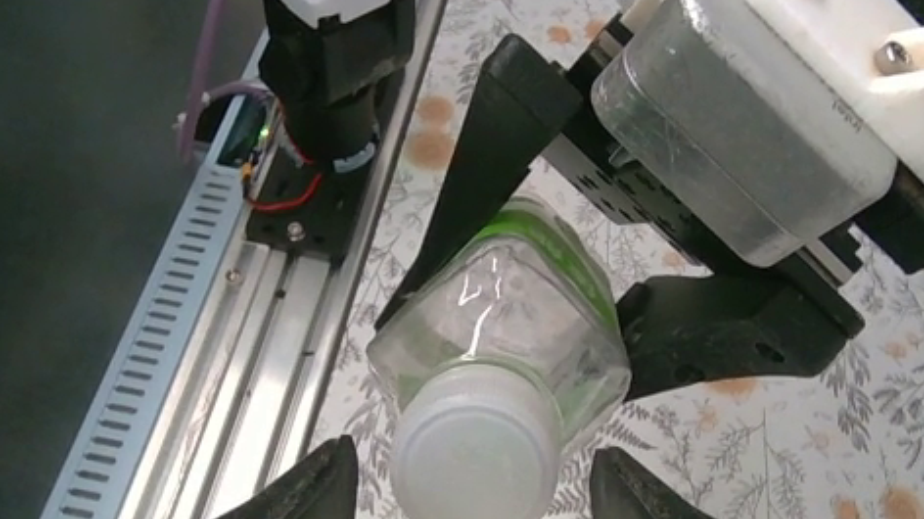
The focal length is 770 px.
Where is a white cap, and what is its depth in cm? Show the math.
Location: (474, 455)
Endpoints: (396, 440), (559, 473)
Apparent size = √((559 - 396)² + (473 - 440)²) = 166 px
Actual size ≈ 3.1 cm
Distance from the camera = focal length × actual size / apparent size = 770 × 3.1 / 166 = 14.4 cm
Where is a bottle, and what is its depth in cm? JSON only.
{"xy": [502, 365], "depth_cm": 16.2}
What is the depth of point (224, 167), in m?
0.556
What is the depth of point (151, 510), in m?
0.439
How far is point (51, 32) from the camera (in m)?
0.599
